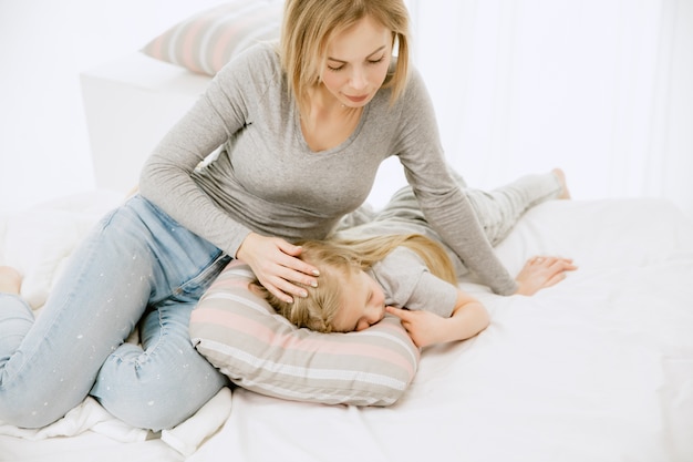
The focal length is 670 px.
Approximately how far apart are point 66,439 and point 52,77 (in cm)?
254

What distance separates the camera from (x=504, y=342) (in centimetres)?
132

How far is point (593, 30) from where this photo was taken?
2.54 meters

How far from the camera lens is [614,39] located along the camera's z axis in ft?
8.30

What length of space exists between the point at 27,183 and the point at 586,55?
2.34 metres

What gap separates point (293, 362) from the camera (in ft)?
3.90

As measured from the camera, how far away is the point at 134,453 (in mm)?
1116

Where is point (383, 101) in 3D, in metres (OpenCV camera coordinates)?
(0.08, -0.27, 1.38)

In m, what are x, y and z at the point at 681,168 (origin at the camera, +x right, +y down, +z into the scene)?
(1.33, -0.25, 2.66)

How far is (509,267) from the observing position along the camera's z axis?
1730 mm

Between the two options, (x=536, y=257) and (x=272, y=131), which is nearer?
(x=272, y=131)

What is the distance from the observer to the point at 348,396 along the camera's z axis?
1181mm

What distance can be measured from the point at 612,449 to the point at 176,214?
2.92 ft

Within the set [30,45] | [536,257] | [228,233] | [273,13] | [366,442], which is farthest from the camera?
[30,45]

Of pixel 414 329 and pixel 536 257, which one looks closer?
pixel 414 329

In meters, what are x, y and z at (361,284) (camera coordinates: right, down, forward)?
(0.03, 0.10, 1.30)

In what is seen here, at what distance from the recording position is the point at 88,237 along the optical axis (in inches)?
51.4

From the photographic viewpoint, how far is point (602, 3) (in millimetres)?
2506

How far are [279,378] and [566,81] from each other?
1947 millimetres

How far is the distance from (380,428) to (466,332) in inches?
12.6

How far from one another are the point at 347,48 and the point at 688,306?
2.80 ft

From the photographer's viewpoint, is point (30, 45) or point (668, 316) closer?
point (668, 316)

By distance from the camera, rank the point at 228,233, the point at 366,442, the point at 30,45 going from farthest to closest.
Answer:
the point at 30,45 > the point at 228,233 > the point at 366,442
